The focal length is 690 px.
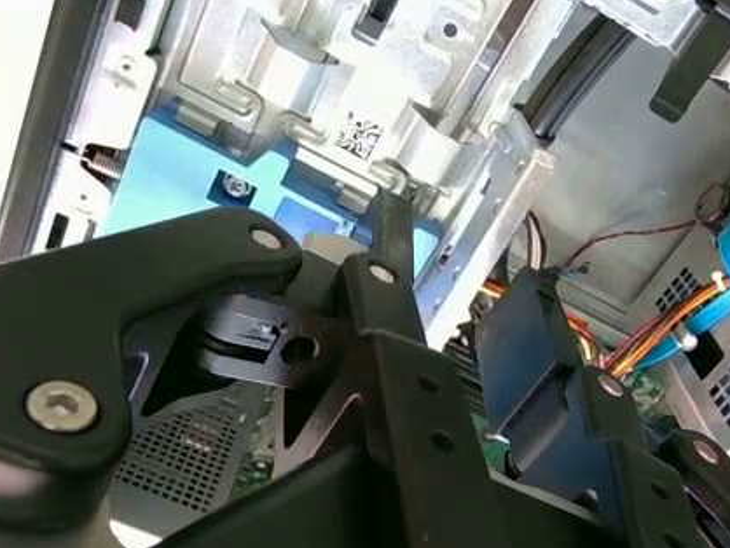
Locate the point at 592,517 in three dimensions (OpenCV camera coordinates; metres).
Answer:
(0.031, 0.033, 0.090)

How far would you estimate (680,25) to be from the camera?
160 mm

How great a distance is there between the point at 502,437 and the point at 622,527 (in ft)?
0.160

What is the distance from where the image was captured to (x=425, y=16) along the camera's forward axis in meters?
0.170

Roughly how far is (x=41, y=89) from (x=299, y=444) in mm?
119

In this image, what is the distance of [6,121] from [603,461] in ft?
0.529

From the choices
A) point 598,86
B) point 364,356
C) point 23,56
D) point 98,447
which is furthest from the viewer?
point 598,86

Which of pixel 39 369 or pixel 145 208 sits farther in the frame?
pixel 145 208

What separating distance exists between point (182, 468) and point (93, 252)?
22.6 cm

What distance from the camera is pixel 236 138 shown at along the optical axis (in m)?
0.187

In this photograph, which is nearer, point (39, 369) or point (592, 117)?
point (39, 369)

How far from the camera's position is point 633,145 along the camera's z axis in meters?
0.341

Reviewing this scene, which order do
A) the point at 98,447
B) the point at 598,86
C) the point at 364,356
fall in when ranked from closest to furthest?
the point at 98,447 < the point at 364,356 < the point at 598,86

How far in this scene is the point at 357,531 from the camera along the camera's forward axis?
7.1 cm

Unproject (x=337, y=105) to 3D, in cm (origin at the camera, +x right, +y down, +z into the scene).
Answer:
(-0.7, -4.3, 18.1)

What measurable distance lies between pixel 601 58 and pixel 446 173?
5.4cm

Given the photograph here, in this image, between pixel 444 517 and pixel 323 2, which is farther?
pixel 323 2

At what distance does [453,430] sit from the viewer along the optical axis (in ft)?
0.270

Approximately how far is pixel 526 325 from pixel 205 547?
94 mm

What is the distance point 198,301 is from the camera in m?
0.096

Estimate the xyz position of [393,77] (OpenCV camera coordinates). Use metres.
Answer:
(0.008, -0.049, 0.177)

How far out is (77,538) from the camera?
0.222 ft

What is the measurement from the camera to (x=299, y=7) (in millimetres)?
172
